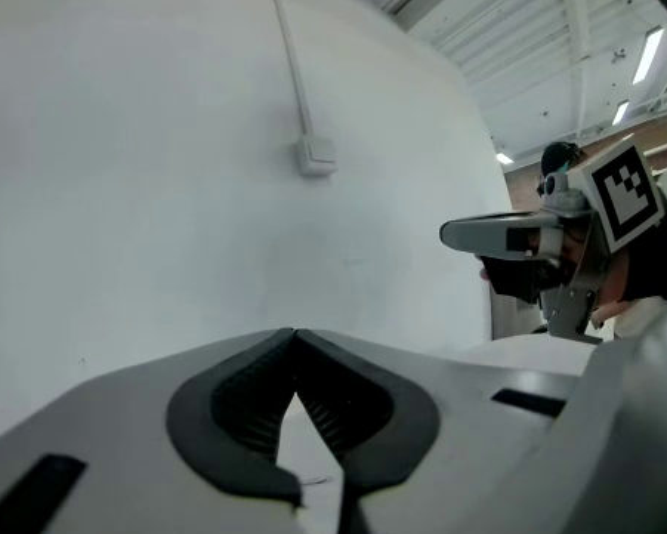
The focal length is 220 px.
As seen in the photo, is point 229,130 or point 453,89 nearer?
point 229,130

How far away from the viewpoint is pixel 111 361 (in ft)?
0.874

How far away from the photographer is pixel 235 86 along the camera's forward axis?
14.96 inches

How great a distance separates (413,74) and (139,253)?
4.499 feet

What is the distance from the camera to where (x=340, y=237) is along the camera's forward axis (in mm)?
547

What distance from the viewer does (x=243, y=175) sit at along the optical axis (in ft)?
1.321

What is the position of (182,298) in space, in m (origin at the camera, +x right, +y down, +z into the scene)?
(-0.261, 0.065, 0.342)

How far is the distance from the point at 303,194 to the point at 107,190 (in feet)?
1.328

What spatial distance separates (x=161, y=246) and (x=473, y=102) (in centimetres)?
242.0

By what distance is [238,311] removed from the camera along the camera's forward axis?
404 mm

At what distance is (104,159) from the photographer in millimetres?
238

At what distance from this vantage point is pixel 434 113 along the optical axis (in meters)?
0.943

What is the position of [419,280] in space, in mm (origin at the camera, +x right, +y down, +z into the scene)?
(280, 48, 735)

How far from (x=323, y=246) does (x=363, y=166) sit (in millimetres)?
279

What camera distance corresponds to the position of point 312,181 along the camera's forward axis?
1.646 ft

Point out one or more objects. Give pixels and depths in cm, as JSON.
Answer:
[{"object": "white wall box", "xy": [314, 156], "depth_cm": 45.3}]

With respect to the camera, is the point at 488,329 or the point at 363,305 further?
the point at 488,329

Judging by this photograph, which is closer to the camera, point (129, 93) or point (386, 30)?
point (129, 93)
